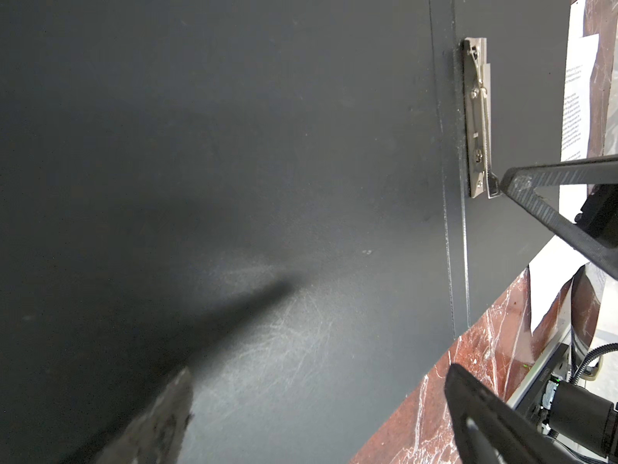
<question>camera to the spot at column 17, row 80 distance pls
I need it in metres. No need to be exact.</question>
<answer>0.07</answer>
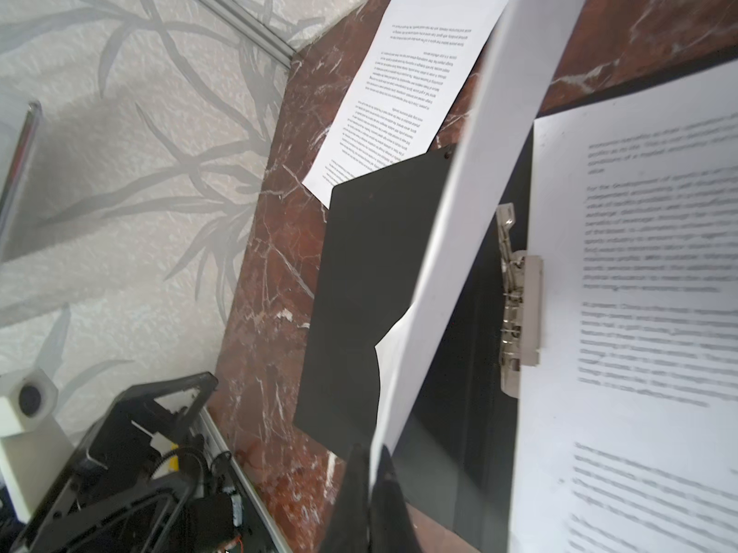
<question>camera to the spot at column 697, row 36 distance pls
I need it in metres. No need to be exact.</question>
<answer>0.19</answer>
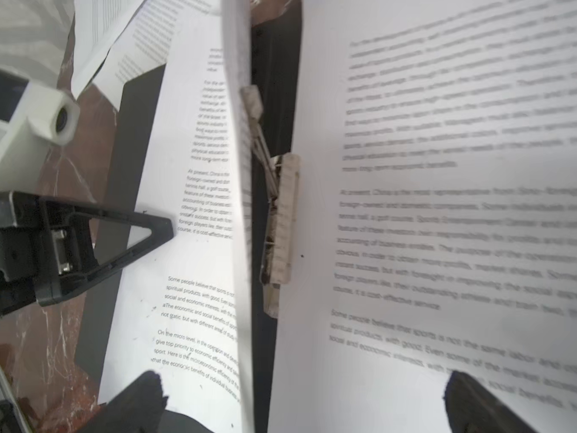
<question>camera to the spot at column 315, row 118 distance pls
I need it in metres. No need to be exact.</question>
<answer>0.18</answer>
